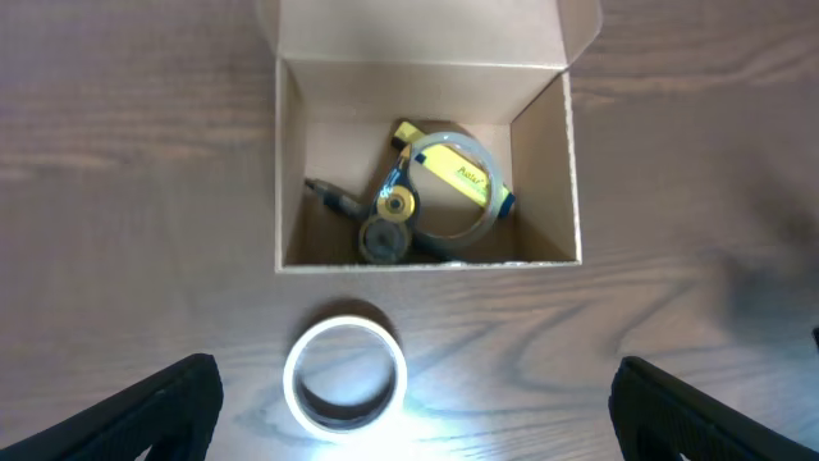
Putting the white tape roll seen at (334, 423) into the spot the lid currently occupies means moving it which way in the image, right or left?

right

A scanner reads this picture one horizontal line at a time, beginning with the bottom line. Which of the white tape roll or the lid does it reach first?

the white tape roll

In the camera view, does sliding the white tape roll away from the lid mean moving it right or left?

left

